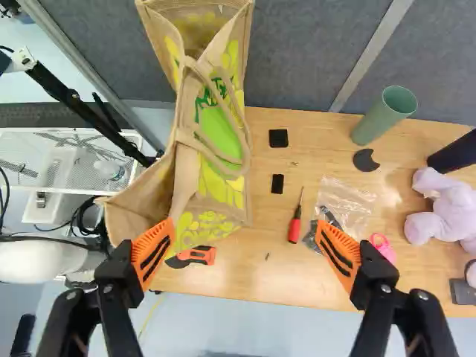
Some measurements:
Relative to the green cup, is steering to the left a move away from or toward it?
away from
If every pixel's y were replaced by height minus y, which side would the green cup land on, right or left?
right
